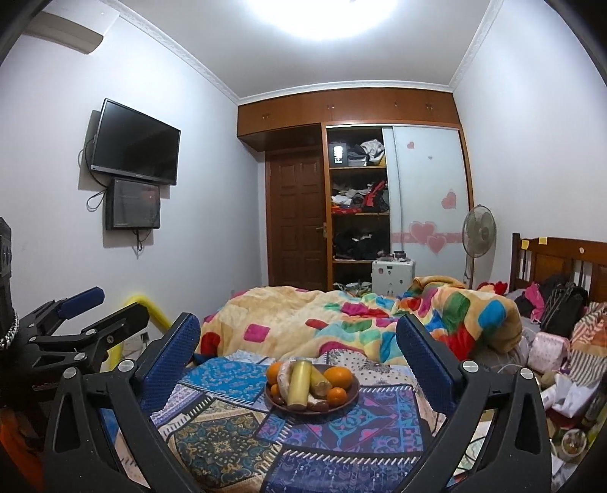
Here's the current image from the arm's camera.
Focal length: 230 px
Q1. For this image, determine the depth of pixel <214, 269>.
A1. about 2.12 metres

Q2. Tell me which of pixel <346, 396> and pixel <280, 230> is more distant from the lens.
A2. pixel <280, 230>

Q3. the camera and pixel <220, 241> less than 1.2 metres apart?
A3. no

Q4. I'd like the distance from the camera to pixel <204, 60>.
A4. about 1.50 metres

Q5. From where this photo was taken, how far away is pixel <137, 387>?
A5. about 0.06 metres

